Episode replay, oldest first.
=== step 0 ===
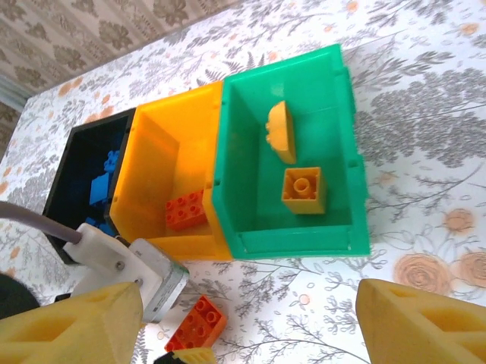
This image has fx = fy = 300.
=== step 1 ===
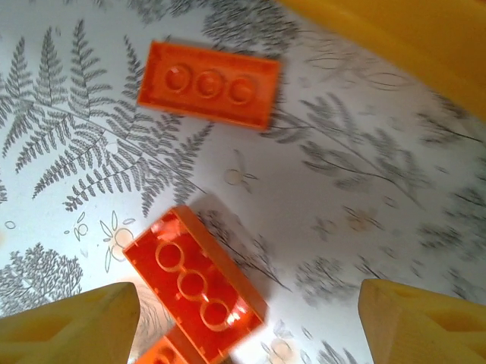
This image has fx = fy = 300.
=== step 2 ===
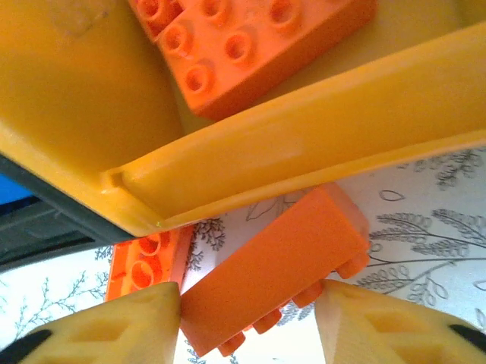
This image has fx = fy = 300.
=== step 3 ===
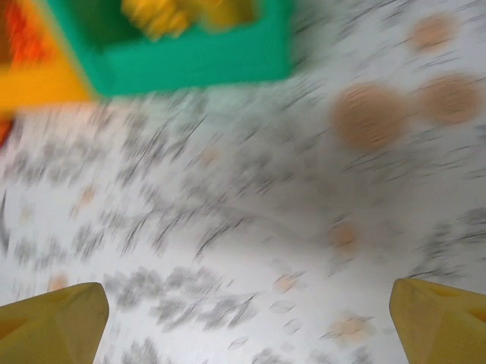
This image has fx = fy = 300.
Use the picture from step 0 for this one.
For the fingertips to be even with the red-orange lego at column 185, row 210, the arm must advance 9 inches.
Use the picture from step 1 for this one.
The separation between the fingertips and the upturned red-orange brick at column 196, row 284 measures 2 inches.
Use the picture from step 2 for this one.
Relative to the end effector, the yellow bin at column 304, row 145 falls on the right.
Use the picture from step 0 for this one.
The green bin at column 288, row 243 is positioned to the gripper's right.
